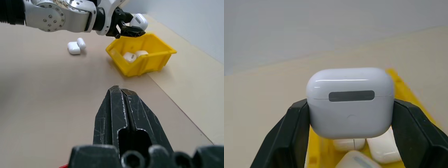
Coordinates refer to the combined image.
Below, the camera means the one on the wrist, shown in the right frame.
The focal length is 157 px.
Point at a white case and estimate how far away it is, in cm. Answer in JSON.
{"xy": [350, 101], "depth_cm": 8.2}
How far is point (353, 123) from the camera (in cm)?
8.6
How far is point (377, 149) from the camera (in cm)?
17.2
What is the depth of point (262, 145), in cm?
6.2
